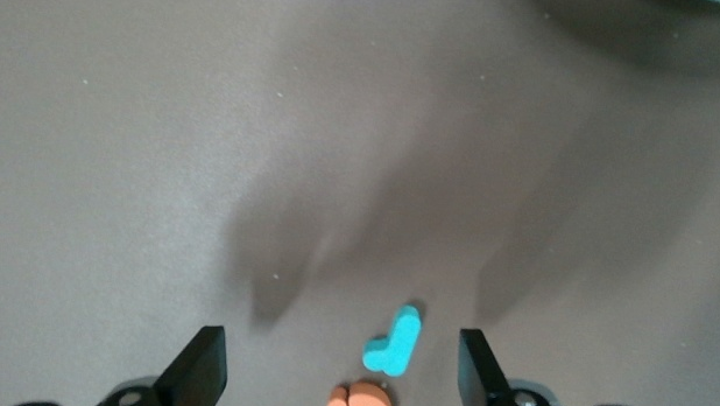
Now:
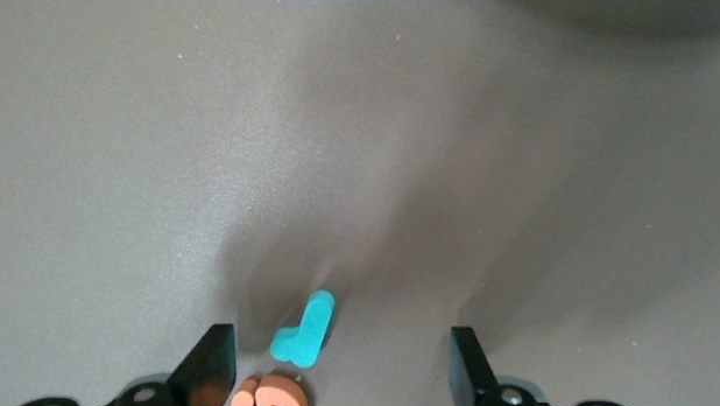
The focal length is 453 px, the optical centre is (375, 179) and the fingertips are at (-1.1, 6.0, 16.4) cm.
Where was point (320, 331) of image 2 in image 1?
[410, 344]
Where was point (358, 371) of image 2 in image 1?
[428, 377]
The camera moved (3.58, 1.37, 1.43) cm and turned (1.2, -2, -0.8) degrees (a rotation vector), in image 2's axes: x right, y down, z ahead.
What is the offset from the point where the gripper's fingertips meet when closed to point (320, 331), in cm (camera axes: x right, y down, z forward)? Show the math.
In image 1: (410, 344)
Lens distortion: small
Without the rotation = (410, 344) rotated by (-1.2, 2, 0.8) degrees = (424, 356)
Parallax in x = 424 - 320 = 104 px
Pixels from centre = 424 - 375 = 49 px
Depth = (focal length * move right - pixels from centre * move ahead) / parallax = (453 * 3.58 - 49 * 1.43) / 104 = (1621.74 - 70.07) / 104 = 1551.67 / 104 = 14.9 cm
Right of the camera = (x - centre x) * depth / focal length = (320 - 375) * 14.9 / 453 = -1.8 cm
Down from the camera = (y - centre y) * depth / focal length = (331 - 179) * 14.9 / 453 = 5.0 cm
Offset = (right, down, depth) - fingertips = (-1.8, 5.0, 14.9) - (-1.1, 6.0, 16.4) = (-0.7, -1.0, -1.5) cm
Between the fingers? maybe
